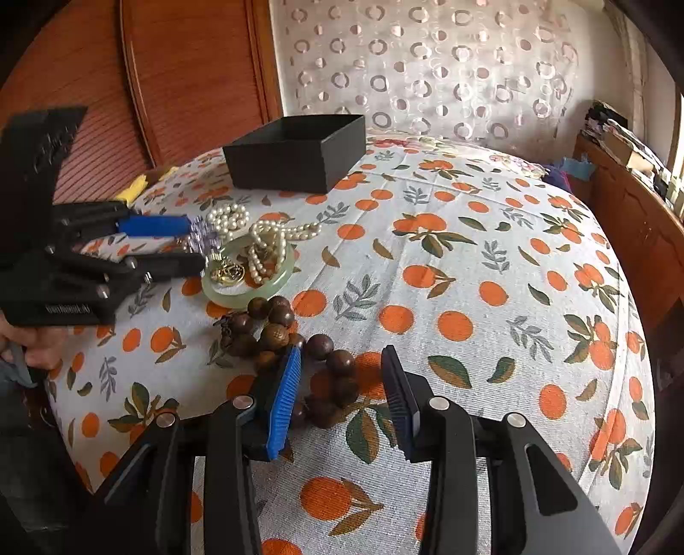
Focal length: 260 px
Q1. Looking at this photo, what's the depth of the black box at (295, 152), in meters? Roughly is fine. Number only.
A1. 0.22

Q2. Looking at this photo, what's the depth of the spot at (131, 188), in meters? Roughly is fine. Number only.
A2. 0.47

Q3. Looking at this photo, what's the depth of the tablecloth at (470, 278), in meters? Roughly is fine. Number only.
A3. 0.16

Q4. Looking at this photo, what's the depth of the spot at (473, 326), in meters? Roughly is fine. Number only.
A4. 0.14

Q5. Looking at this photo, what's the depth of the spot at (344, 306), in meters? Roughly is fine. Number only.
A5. 0.16

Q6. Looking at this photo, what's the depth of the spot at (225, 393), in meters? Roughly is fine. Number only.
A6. 0.12

